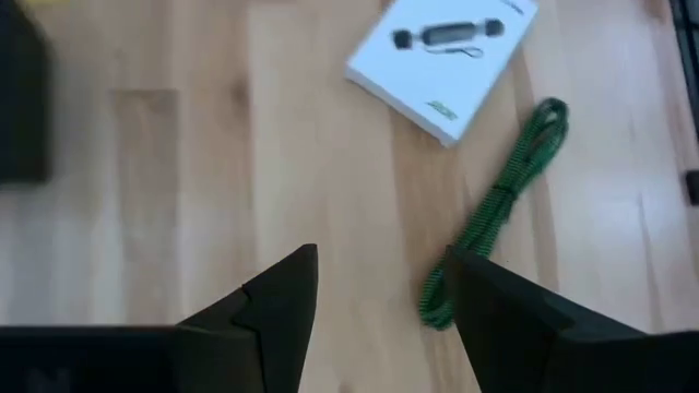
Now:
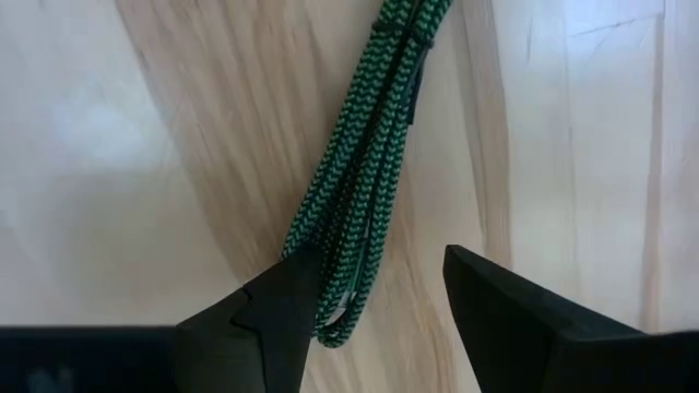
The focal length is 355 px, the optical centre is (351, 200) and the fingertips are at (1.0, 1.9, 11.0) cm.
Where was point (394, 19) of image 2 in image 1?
[504, 184]
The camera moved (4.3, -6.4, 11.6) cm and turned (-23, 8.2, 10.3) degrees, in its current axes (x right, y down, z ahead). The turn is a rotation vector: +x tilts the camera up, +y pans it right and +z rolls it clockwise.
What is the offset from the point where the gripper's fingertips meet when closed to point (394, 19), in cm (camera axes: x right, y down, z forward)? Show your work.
Match in image 1: (504, 184)
Lens distortion: small
Without the rotation = (504, 184) rotated by (23, -8.2, -10.3) degrees = (442, 10)
Disparity in x = 442 - 394 = 48 px
Pixels from centre = 442 - 351 = 91 px
Depth = (focal length * move right - pixels from centre * move ahead) / disparity = (355 * 4.3 - 91 * 11.6) / 48 = (1526.5 - 1055.6) / 48 = 470.9 / 48 = 9.8 cm
Right of the camera = (x - centre x) * depth / focal length = (394 - 351) * 9.8 / 355 = 1.2 cm
Down from the camera = (y - centre y) * depth / focal length = (19 - 200) * 9.8 / 355 = -5.0 cm
From the fingertips = (right, down, depth) - fingertips = (1.2, -5.0, 9.8) - (1.0, 1.9, 11.0) = (0.2, -6.9, -1.2) cm
Between the fingers? no
